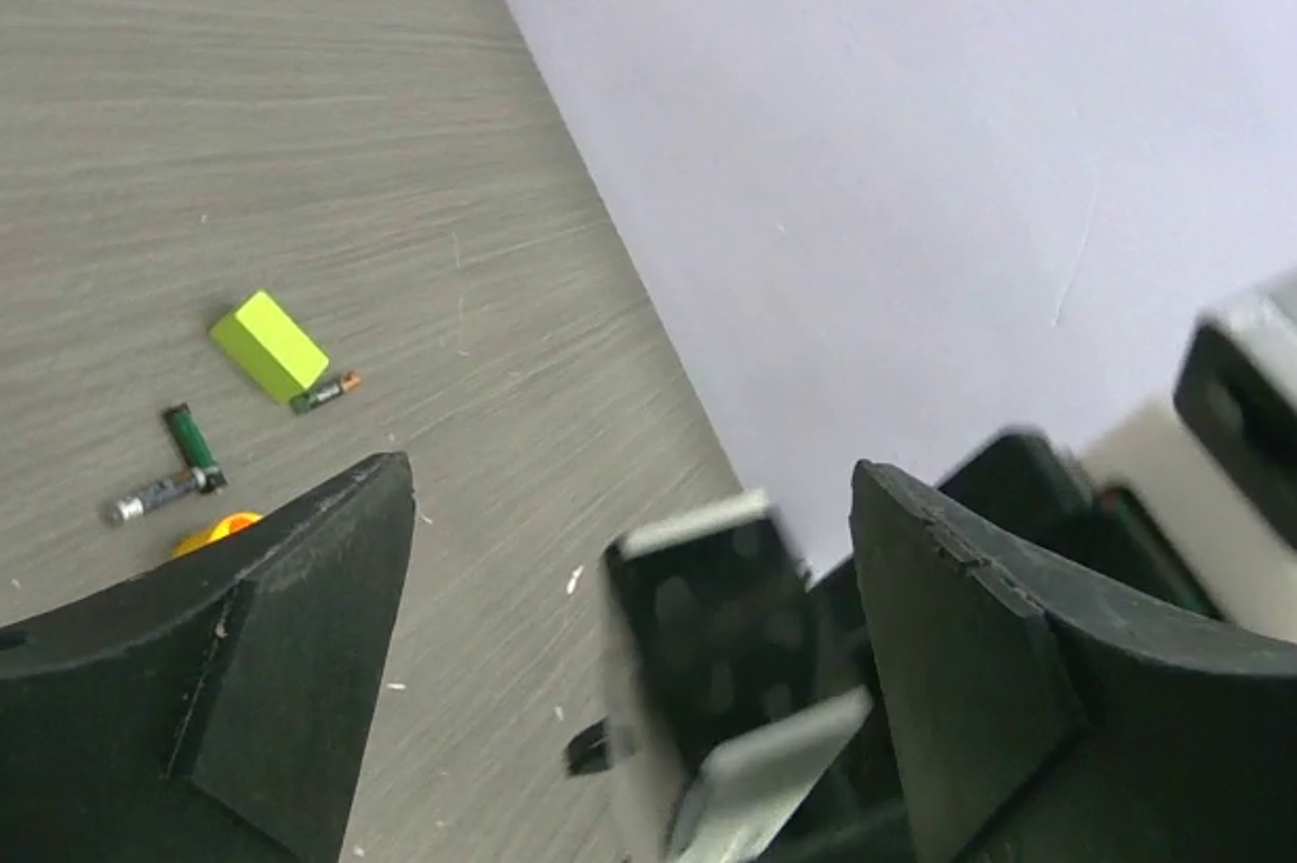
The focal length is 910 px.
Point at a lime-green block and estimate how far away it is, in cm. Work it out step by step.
Pixel: (262, 339)
Opposite edges: (235, 311), (309, 386)
Span in pixels = √((309 − 235)² + (386 − 311)²) = 105 px
True span ≈ 5.0 cm
Depth = focal length × true span ÷ span in pixels = 910 × 5.0 ÷ 105 = 43.3 cm
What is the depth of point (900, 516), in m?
0.121
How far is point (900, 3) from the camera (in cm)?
73.6
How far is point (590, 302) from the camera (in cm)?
76.3
